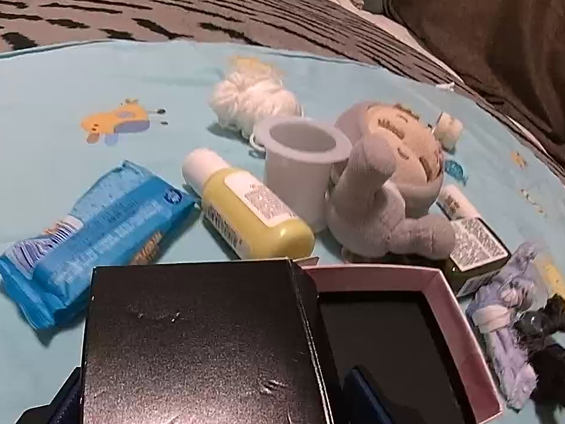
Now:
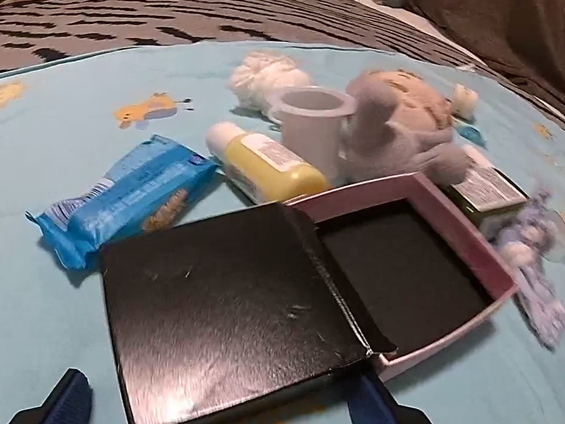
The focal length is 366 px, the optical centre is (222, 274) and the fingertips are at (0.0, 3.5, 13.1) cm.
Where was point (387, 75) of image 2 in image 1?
[383, 113]
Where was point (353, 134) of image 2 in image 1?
[345, 192]
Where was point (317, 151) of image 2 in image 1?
[302, 194]
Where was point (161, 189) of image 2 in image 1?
[136, 234]
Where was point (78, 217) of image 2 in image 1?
[45, 267]
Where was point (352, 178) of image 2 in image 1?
[340, 237]
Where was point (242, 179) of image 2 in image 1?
[224, 226]
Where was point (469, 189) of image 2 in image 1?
[455, 247]
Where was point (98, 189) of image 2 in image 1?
[65, 230]
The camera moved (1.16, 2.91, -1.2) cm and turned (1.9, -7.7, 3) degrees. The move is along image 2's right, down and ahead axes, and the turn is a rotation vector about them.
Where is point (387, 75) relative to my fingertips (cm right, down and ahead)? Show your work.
In image 1: (383, 113)
Lens distortion: too large to triangulate
Depth by eye ≈ 18.7 cm
Right of the camera ≈ 10.3 cm
Down from the camera ≈ -12.4 cm
From the fingertips = (right, down, depth) − fingertips = (10.3, -12.4, 18.7) − (0.0, 3.5, 13.1) = (10.3, -15.9, 5.6) cm
If I closed now, would that point be between the fingertips? no
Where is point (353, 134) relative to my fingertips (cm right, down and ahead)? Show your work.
In image 1: (345, 192)
Lens distortion: too large to triangulate
Depth by eye ≈ 16.0 cm
Right of the camera ≈ 6.4 cm
Down from the camera ≈ -6.8 cm
From the fingertips = (right, down, depth) − fingertips = (6.4, -6.8, 16.0) − (0.0, 3.5, 13.1) = (6.4, -10.3, 2.9) cm
If I closed now, would that point be between the fingertips? no
